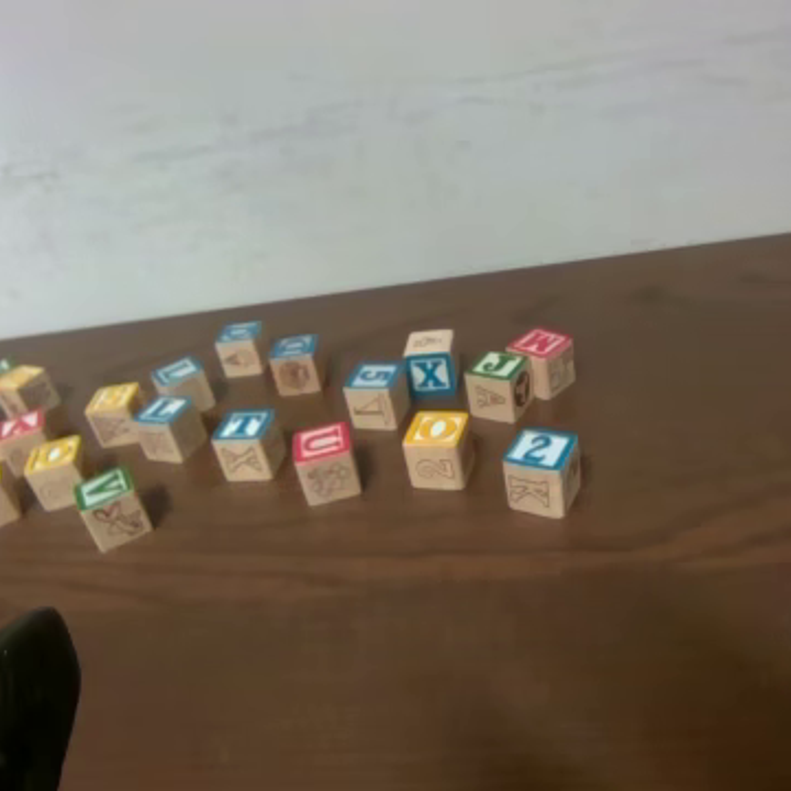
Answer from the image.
The lateral offset of the small green-lettered wooden cube @ (108, 504) from the gripper fingertips is 16.3 cm left.
Along the tool axis, the small green-lettered wooden cube @ (108, 504) sits beyond the tool tip by 24.5 cm.
